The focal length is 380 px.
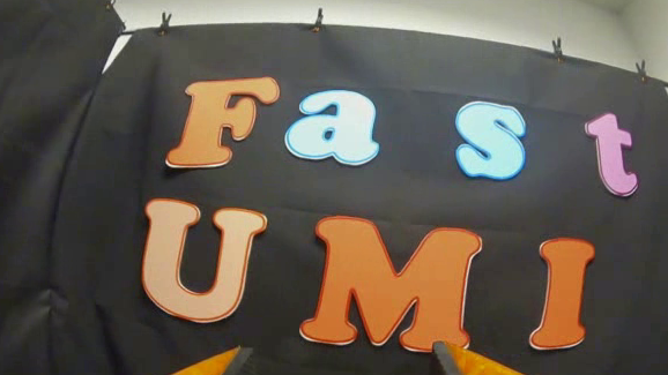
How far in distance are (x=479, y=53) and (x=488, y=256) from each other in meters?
0.682

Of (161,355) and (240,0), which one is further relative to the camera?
(240,0)

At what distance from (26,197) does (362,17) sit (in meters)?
2.046

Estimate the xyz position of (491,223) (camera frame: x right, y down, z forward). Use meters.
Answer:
(0.330, 0.086, 0.711)

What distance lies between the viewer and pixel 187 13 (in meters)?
2.009

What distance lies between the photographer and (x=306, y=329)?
0.648m

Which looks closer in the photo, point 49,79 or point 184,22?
point 49,79

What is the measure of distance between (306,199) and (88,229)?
0.528 metres

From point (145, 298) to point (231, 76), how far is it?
0.699 m

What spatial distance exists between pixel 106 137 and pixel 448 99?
0.894 m

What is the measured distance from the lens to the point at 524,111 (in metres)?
0.843

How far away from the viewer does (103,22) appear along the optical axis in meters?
0.896

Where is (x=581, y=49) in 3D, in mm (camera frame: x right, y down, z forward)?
(1680, -1060, 1888)

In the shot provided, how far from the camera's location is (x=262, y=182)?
0.791m

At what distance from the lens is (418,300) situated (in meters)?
0.653

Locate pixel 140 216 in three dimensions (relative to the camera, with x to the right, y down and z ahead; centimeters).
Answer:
(-45.4, 7.8, 77.0)

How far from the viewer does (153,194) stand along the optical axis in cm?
79.3

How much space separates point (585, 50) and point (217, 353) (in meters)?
2.717

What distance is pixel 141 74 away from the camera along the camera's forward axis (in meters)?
0.951

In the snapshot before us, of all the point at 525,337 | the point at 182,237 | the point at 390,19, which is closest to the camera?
the point at 525,337

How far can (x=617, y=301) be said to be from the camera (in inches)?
23.29

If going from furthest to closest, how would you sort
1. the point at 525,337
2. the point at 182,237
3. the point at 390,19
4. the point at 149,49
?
the point at 390,19, the point at 149,49, the point at 182,237, the point at 525,337
